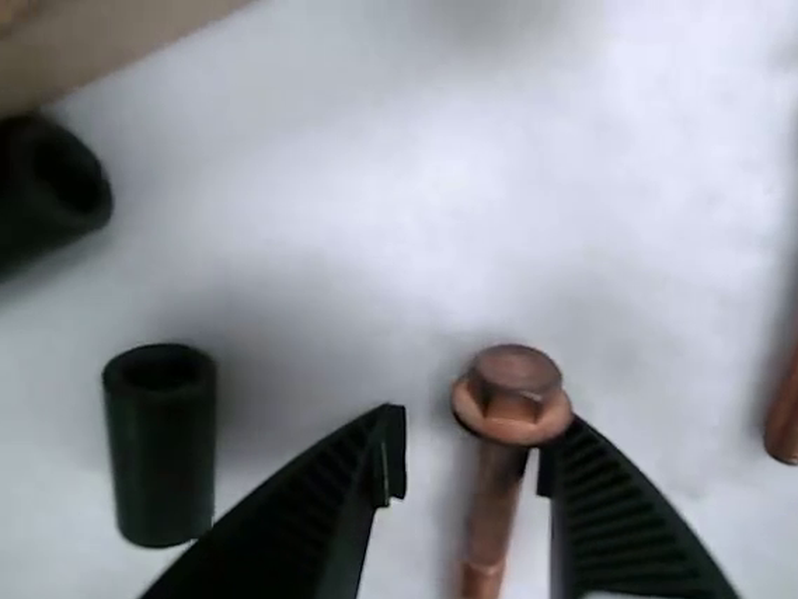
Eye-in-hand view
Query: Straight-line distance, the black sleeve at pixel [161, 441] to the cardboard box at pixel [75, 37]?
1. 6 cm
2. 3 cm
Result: 1
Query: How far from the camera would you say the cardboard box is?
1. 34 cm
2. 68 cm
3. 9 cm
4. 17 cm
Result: 3
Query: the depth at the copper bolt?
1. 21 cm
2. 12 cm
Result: 2
